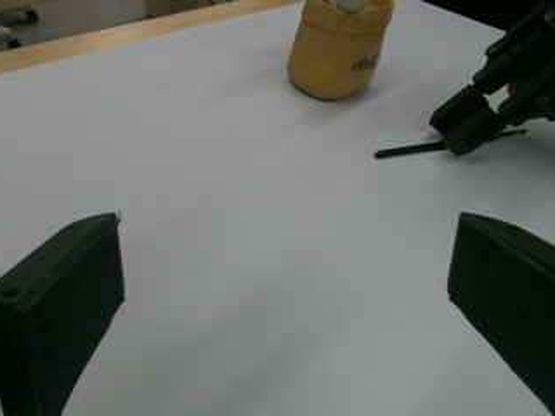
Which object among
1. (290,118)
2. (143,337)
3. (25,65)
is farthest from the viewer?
(25,65)

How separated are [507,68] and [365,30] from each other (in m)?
0.109

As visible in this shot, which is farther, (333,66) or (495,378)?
(333,66)

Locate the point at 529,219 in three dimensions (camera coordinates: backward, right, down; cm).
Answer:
(-26.8, 17.0, 0.8)

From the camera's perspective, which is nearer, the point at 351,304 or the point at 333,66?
the point at 351,304

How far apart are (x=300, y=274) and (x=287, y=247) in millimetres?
20

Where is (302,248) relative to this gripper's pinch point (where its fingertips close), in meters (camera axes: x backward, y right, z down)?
(-0.113, 0.014, 0.017)

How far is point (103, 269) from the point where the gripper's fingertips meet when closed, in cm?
5.2

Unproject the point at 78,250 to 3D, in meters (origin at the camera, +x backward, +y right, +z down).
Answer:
(-0.072, -0.040, 0.009)

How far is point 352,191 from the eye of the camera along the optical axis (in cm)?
26.7

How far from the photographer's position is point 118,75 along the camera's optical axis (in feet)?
1.117

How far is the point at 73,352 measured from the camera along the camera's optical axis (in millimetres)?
69

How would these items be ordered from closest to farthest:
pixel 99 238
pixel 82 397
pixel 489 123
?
pixel 99 238, pixel 82 397, pixel 489 123

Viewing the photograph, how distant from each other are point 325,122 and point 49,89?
0.793 ft

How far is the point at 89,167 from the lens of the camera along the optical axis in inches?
9.93

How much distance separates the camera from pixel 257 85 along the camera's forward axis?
35.3cm

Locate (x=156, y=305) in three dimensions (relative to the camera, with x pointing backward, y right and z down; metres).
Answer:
(-0.189, -0.062, 0.050)

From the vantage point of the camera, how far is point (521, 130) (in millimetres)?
345

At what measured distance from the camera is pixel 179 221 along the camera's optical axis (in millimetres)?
230

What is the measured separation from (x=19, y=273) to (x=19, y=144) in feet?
0.824

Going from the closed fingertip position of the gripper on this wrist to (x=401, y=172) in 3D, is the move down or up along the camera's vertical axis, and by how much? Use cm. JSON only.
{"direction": "up", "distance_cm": 3.4}

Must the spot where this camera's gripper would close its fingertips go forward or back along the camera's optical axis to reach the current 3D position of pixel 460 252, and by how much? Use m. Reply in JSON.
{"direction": "back", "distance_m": 0.018}

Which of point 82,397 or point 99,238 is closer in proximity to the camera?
point 99,238

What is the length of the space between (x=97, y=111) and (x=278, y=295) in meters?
0.217

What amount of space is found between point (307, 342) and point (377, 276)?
0.195 feet

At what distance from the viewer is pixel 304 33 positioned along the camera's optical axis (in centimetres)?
32.3

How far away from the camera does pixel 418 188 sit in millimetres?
278
